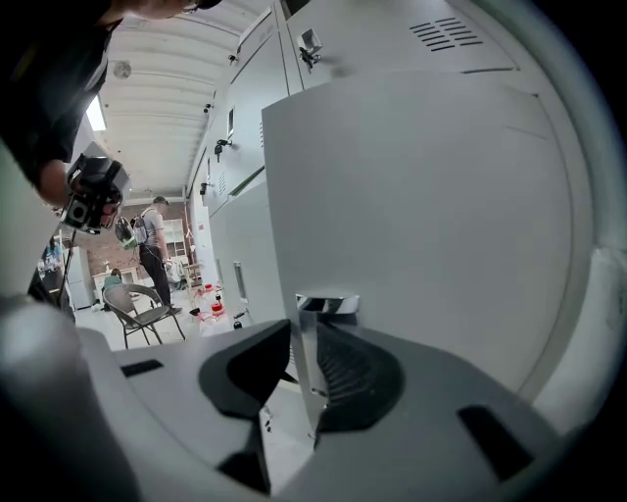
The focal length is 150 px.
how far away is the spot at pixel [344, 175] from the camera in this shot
Approximately 93 millimetres
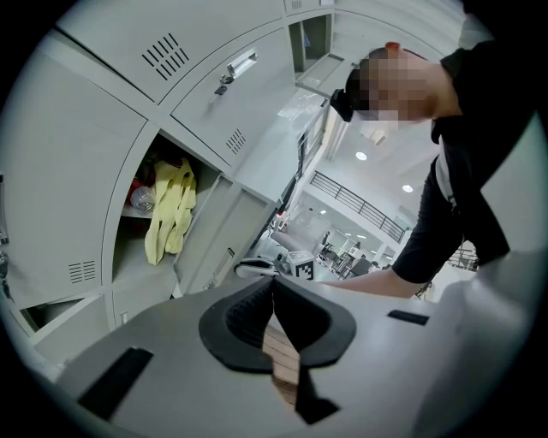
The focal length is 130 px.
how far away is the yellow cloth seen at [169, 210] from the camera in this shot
Approximately 347 millimetres
